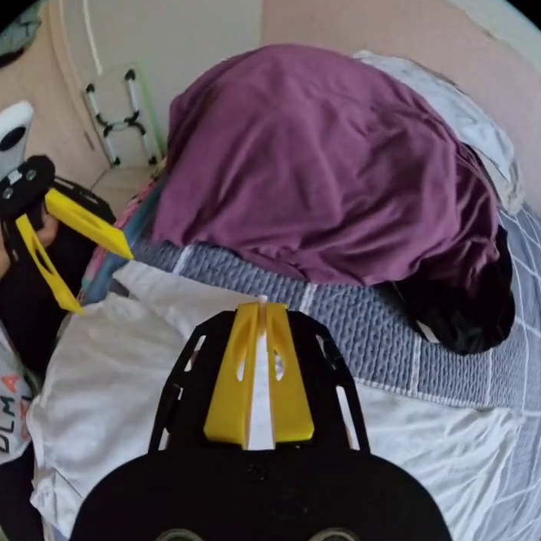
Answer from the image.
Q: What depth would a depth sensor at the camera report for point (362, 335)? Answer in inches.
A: Roughly 9.3 inches
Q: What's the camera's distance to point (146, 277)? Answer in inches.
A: Roughly 8.6 inches
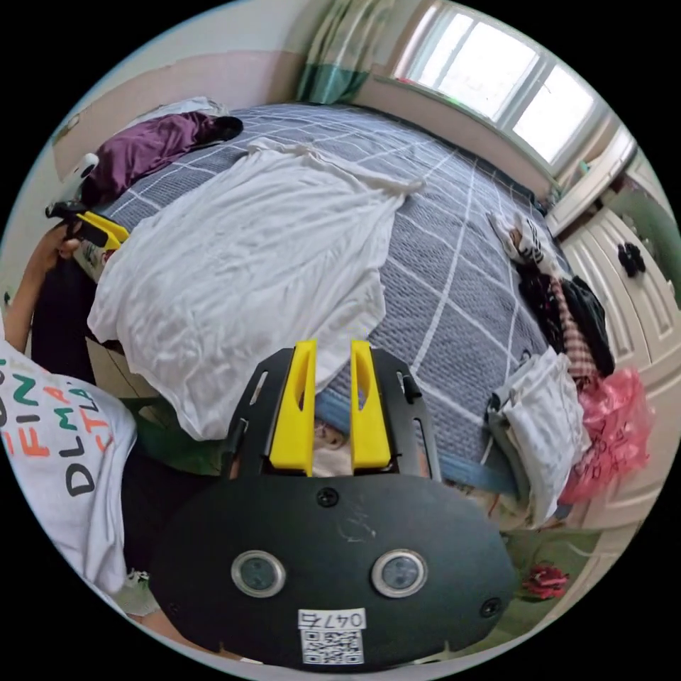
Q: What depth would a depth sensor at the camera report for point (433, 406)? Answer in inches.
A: Roughly 10.1 inches
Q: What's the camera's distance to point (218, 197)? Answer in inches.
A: Roughly 11.5 inches
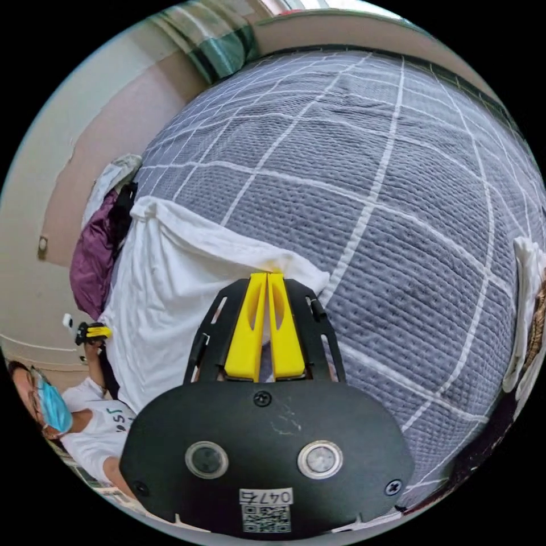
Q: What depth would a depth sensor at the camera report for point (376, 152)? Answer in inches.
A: Roughly 6.6 inches
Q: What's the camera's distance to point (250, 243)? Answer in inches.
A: Roughly 8.4 inches
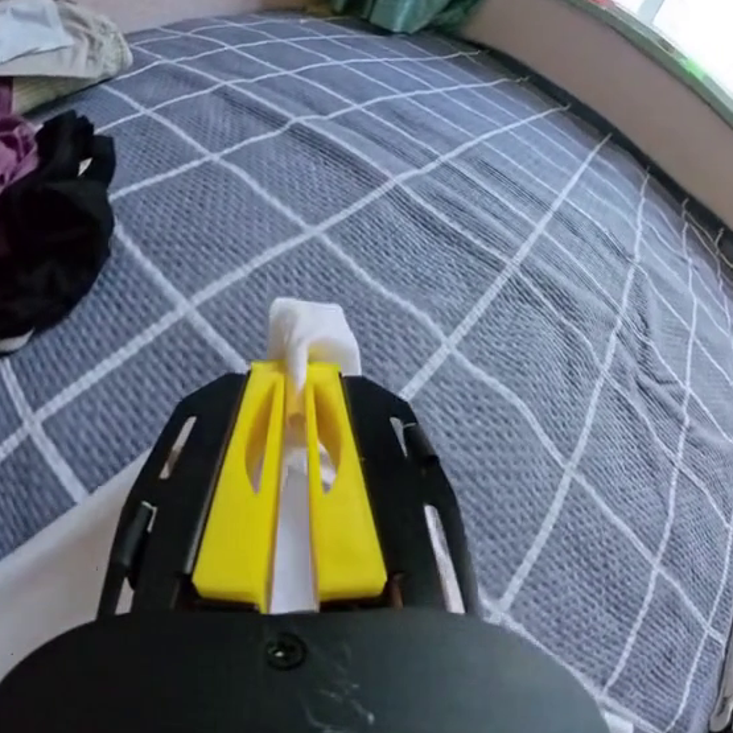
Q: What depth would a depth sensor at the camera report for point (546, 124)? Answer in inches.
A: Roughly 34.5 inches
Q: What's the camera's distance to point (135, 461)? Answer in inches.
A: Roughly 9.0 inches
